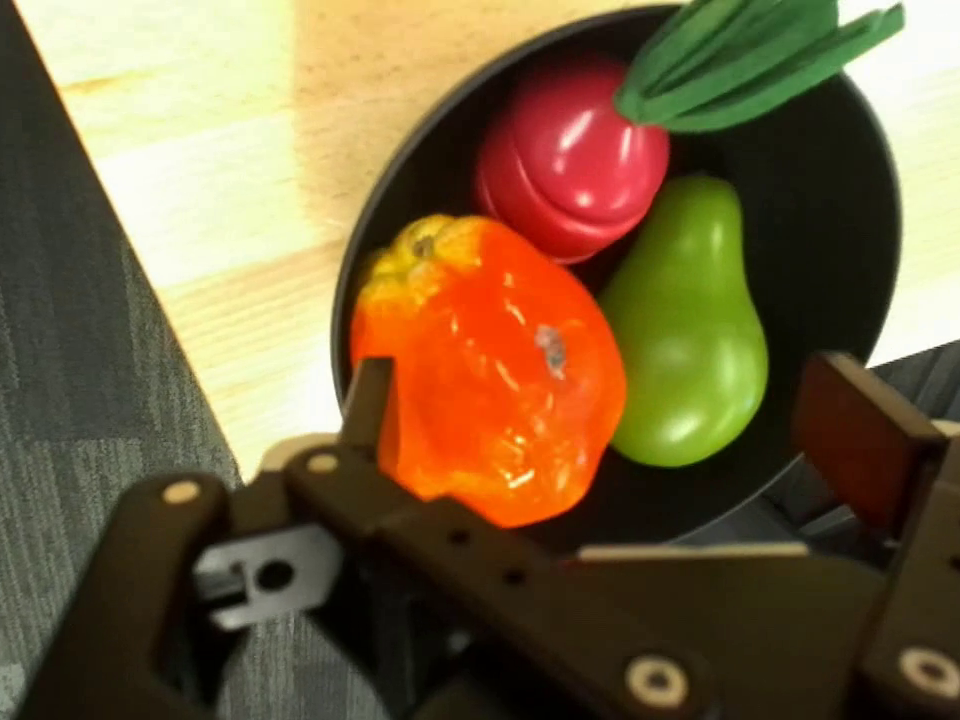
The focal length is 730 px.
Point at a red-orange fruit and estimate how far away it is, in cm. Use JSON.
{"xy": [496, 370], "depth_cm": 17.5}
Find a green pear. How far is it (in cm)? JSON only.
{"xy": [692, 340], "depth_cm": 23.6}
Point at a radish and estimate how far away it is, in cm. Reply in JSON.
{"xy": [582, 150], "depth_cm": 19.6}
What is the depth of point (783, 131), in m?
0.231
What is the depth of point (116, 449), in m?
1.065
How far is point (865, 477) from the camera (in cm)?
13.6
